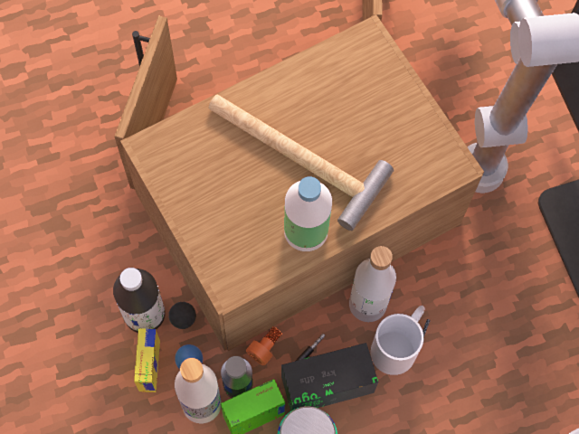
the hammer at [311, 162] camera range - 1.6 m
the bolt at [263, 346] camera range - 1.7 m
the spot at pixel [343, 344] camera range - 1.7 m
the bottle at [236, 376] camera range - 1.6 m
the spot at pixel [239, 309] camera range - 1.5 m
the spot at pixel [554, 38] camera range - 1.4 m
the spot at pixel [427, 160] camera range - 1.6 m
the spot at pixel [427, 160] → the bottle at [236, 376] length - 0.4 m
